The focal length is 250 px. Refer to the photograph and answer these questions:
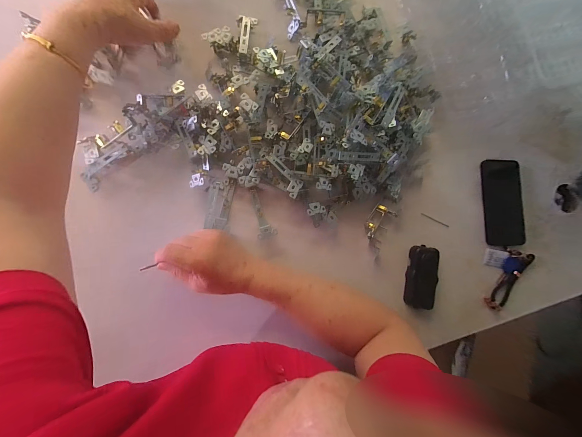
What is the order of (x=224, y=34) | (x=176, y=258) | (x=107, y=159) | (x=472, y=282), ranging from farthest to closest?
1. (x=472, y=282)
2. (x=224, y=34)
3. (x=107, y=159)
4. (x=176, y=258)

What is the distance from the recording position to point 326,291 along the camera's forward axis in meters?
0.368

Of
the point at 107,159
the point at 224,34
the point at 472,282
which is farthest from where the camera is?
the point at 472,282

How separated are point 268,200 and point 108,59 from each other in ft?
1.121

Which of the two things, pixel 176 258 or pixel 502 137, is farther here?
pixel 502 137

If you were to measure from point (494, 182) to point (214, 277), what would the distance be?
61.1 cm

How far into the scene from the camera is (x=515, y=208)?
505mm

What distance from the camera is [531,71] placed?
0.346 meters

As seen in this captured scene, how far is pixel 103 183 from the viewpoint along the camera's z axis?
1.306 feet

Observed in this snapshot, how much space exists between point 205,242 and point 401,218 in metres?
0.342

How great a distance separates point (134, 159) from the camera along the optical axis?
40.6 cm

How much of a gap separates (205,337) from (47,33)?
0.418 meters

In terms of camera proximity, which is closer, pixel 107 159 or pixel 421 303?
pixel 107 159

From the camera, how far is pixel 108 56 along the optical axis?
406 millimetres

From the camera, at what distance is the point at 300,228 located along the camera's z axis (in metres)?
0.440

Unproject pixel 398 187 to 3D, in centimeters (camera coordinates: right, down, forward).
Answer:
(18.7, -5.4, 43.7)

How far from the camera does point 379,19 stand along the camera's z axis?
0.470 meters

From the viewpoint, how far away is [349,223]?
1.436 feet

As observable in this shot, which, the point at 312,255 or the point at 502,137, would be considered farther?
the point at 502,137

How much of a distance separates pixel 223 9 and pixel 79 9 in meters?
0.260

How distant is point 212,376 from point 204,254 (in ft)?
0.486

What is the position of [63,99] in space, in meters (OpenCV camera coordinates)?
(-0.235, -0.124, 0.260)

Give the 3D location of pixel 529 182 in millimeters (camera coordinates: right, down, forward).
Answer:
(459, -69, 483)
